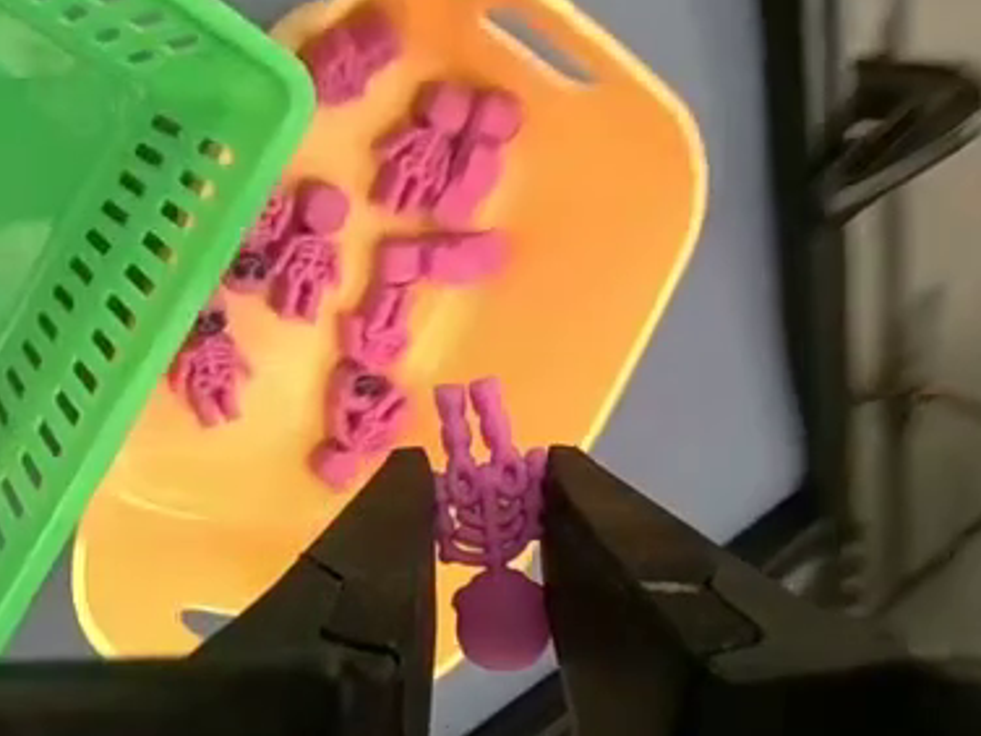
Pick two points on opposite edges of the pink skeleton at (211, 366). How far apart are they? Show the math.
True size ≈ 1.8 cm
Edges: (172, 384), (241, 353)
Size in the image = √((241 - 172)² + (384 - 353)²) = 76 px
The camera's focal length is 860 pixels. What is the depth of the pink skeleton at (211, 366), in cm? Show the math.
Depth = focal length · true size / size in the image = 860 · 1.8 / 76 = 20.4 cm
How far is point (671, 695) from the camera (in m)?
0.067
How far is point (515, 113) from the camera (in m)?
0.213
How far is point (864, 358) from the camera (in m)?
0.333
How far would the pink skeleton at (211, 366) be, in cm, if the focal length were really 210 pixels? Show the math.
Depth = focal length · true size / size in the image = 210 · 1.8 / 76 = 5.0 cm
